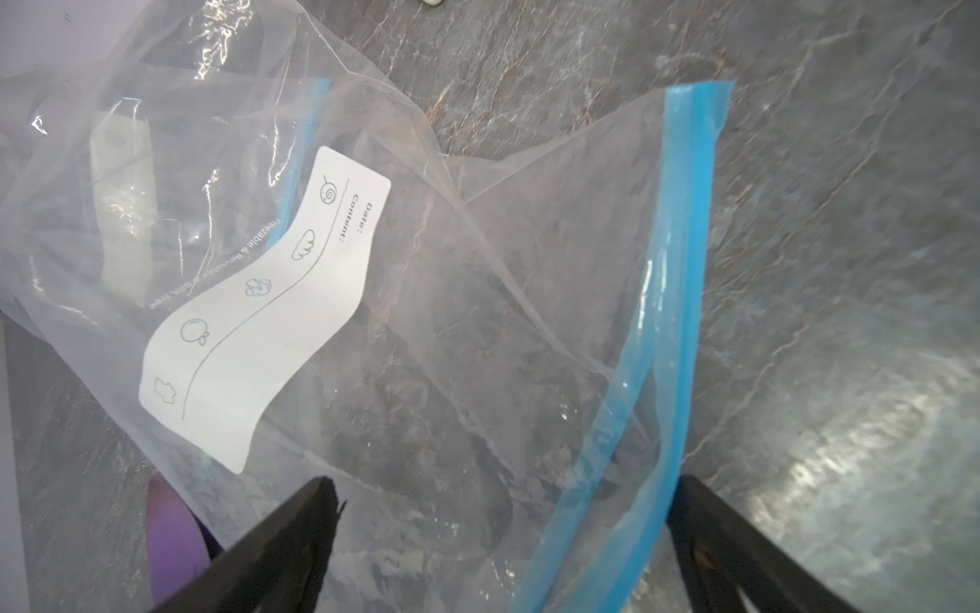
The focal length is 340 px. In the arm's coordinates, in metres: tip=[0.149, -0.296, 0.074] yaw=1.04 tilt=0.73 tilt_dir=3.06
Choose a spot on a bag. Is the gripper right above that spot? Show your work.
Bag: at (491, 295)
Going straight down, the gripper lands at: (544, 450)
Gap right in the picture ≈ -0.023 m
Gap up in the picture ≈ 0.065 m
Picture right, in the arm's axes = (cos(yaw), sin(yaw)) = (cos(1.04), sin(1.04)) = (0.506, 0.862)
Picture up, in the arm's axes = (-sin(yaw), cos(yaw)) = (-0.862, 0.506)
Move = gap right × picture right + gap up × picture up = -0.023 × (0.506, 0.862) + 0.065 × (-0.862, 0.506) = (-0.068, 0.013) m
New position = tip + move = (0.149, -0.296) + (-0.068, 0.013) = (0.081, -0.283) m
Length of the move = √((-0.068)² + 0.013²) = 0.069 m
Lined up (within 0.02 m)? 0.069 ≥ 0.02, so no
